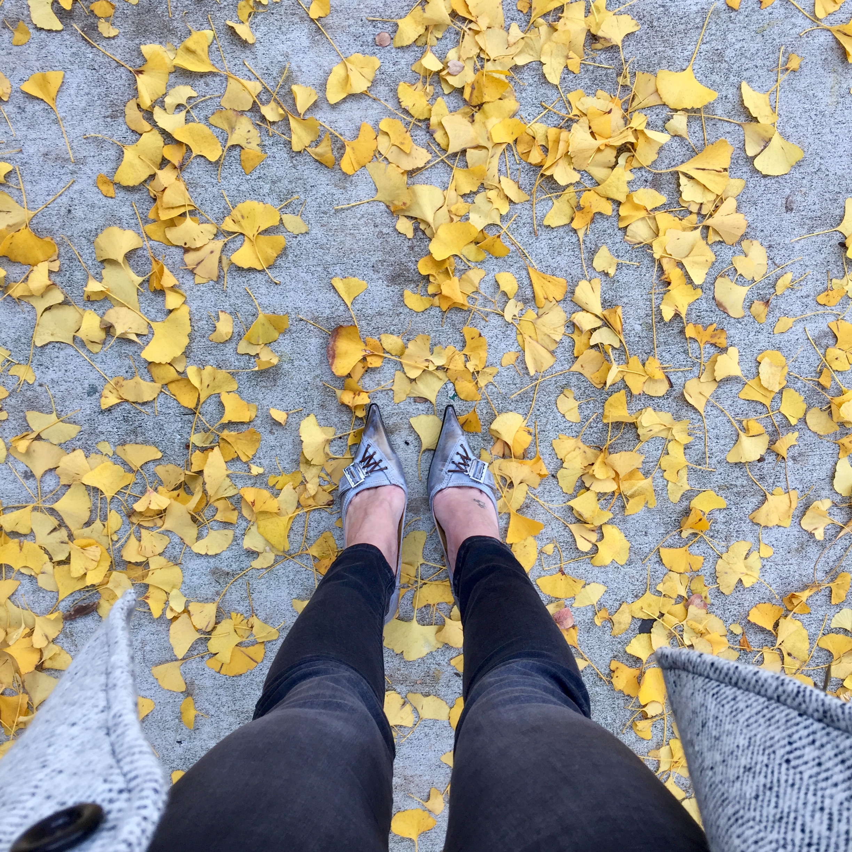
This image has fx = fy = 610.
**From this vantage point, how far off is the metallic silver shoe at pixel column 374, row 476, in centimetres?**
75.0 cm

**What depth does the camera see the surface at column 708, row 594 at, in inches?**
31.5 in

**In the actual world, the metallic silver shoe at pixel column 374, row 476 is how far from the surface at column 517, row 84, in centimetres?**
50.2 cm

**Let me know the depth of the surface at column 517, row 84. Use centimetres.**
73.6 cm

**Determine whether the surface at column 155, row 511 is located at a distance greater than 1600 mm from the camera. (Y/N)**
N

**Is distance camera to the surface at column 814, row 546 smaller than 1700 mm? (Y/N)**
Y

